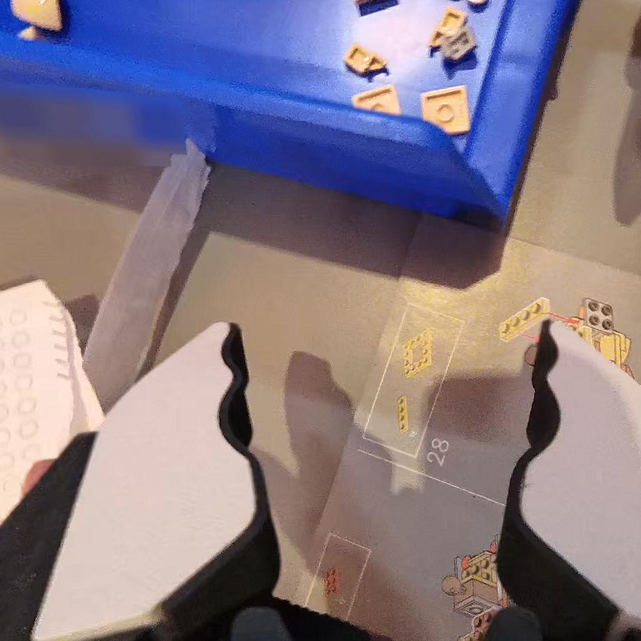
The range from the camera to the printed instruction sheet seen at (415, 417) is 179 mm.
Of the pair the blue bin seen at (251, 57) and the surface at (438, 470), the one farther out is the blue bin seen at (251, 57).
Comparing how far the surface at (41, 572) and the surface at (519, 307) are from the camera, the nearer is the surface at (41, 572).
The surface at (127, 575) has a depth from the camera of 66 mm.
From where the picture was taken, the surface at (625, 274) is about 160 mm away.
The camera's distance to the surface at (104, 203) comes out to 226 mm.
